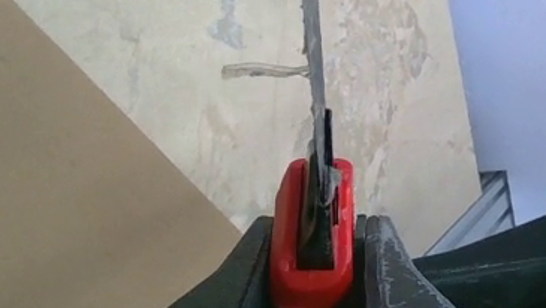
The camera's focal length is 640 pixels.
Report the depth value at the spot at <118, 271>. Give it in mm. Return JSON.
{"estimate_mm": 276}
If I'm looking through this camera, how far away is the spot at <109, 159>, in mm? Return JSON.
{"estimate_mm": 275}
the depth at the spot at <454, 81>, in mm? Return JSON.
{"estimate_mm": 684}
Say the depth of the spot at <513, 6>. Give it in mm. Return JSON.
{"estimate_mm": 689}
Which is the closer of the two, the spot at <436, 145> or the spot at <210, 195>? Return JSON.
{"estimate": "spot at <210, 195>"}
